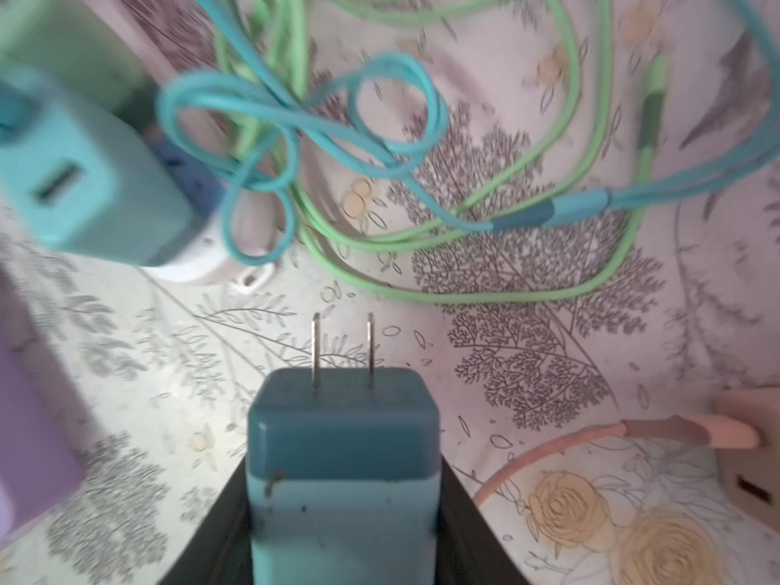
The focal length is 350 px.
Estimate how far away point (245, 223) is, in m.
0.130
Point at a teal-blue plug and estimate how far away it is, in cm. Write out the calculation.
Location: (342, 429)
Edges: (248, 453), (439, 453)
Apparent span = 439 - 248 = 191 px
Actual span ≈ 3.9 cm
Distance = focal length * actual span / apparent span = 350 * 3.9 / 191 = 7.1 cm
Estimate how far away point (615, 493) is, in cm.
13.9
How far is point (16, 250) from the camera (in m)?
0.166
